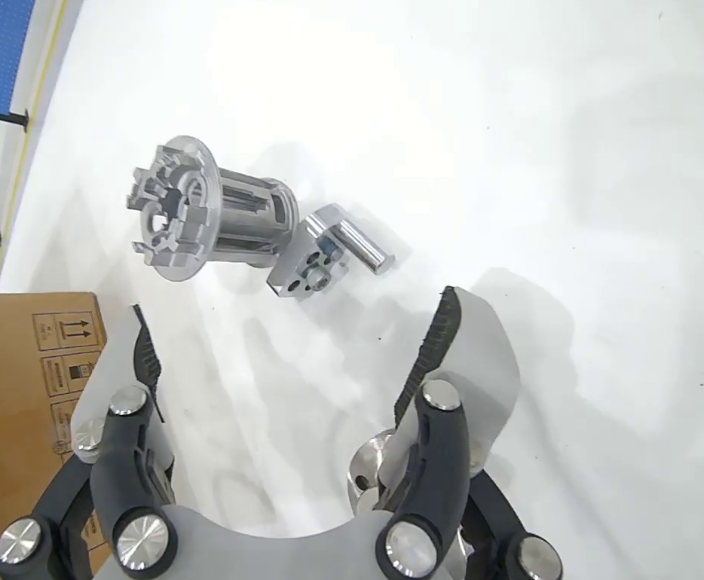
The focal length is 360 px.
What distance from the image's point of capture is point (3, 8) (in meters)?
1.723

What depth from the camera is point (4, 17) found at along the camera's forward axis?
1759mm

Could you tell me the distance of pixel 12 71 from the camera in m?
2.007

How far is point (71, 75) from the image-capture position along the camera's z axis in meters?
0.324

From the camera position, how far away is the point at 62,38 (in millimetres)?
1836

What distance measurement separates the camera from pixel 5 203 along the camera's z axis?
2711 mm
